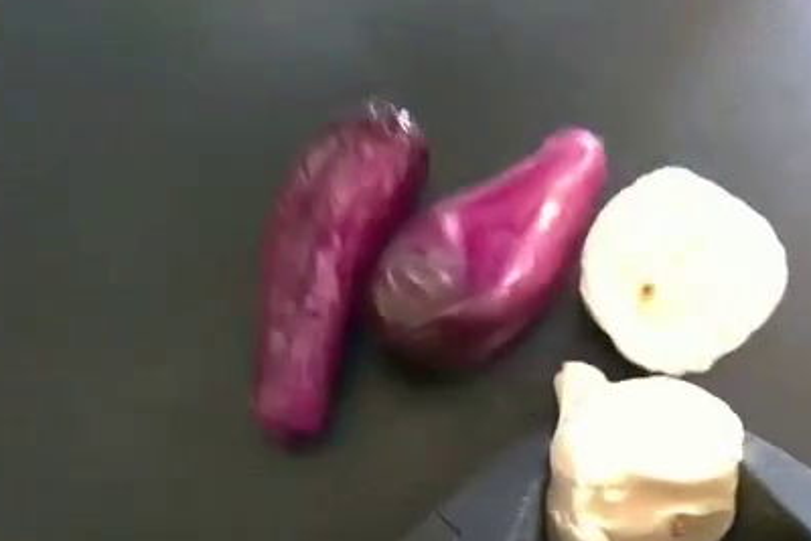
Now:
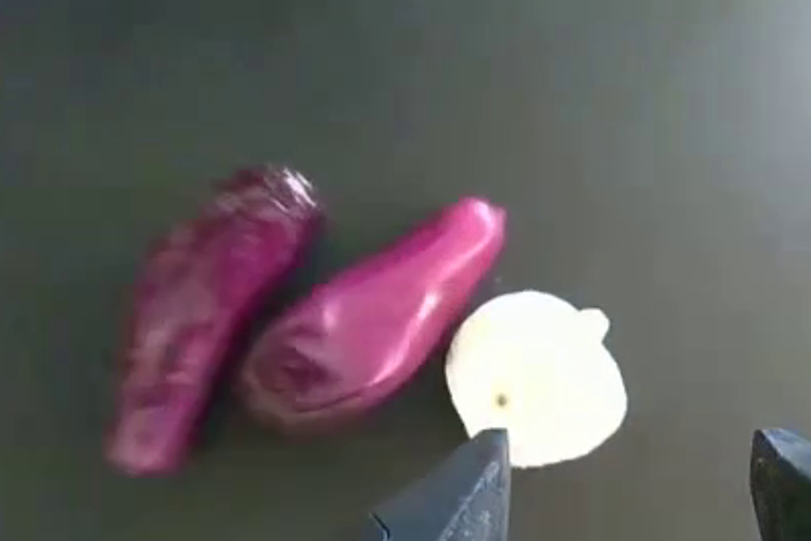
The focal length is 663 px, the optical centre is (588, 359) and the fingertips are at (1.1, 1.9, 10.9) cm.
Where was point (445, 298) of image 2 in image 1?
[561, 213]
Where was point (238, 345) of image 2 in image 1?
[365, 278]
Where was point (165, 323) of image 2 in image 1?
[297, 254]
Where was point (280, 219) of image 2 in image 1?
[390, 145]
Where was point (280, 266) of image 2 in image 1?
[395, 193]
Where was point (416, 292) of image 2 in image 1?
[531, 206]
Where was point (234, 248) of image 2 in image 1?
[351, 174]
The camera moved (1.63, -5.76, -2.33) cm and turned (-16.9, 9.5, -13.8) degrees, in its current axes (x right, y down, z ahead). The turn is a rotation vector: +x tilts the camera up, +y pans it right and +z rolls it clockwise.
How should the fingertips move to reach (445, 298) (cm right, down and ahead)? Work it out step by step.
Match in image 1: (561, 213)
Lens distortion: small
Corrected for the turn = (561, 213) rotated by (16.9, -9.5, 13.8) degrees = (506, -34)
Disparity in y = -34 - 298 = -332 px
Pixels from centre = -34 - 359 = -393 px
Depth = (focal length × move down - pixels from centre × move ahead) / disparity = (663 × (-5.76) - (-393) × (-2.33)) / (-332) = (-3818.88 - 915.69) / (-332) = -4734.57 / (-332) = 14.3 cm
Right of the camera = (x - centre x) × depth / focal length = (445 - 588) × 14.3 / 663 = -3.1 cm
Down from the camera = (y - centre y) × depth / focal length = (298 - 359) × 14.3 / 663 = -1.3 cm
Offset = (right, down, depth) - fingertips = (-3.1, -1.3, 14.3) - (1.1, 1.9, 10.9) = (-4.2, -3.2, 3.4) cm
Between the fingers? no
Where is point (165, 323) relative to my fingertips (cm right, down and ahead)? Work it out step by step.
Match in image 1: (297, 254)
Lens distortion: small
Corrected for the turn = (297, 254) rotated by (16.9, -9.5, 13.8) degrees = (177, -85)
Disparity in y = -85 - 323 = -408 px
Pixels from centre = -85 - 359 = -444 px
Depth = (focal length × move down - pixels from centre × move ahead) / disparity = (663 × (-5.76) - (-444) × (-2.33)) / (-408) = (-3818.88 - 1034.52) / (-408) = -4853.4 / (-408) = 11.9 cm
Right of the camera = (x - centre x) × depth / focal length = (165 - 588) × 11.9 / 663 = -7.6 cm
Down from the camera = (y - centre y) × depth / focal length = (323 - 359) × 11.9 / 663 = -0.6 cm
Offset = (right, down, depth) - fingertips = (-7.6, -0.6, 11.9) - (1.1, 1.9, 10.9) = (-8.7, -2.5, 1.0) cm
Between the fingers? no
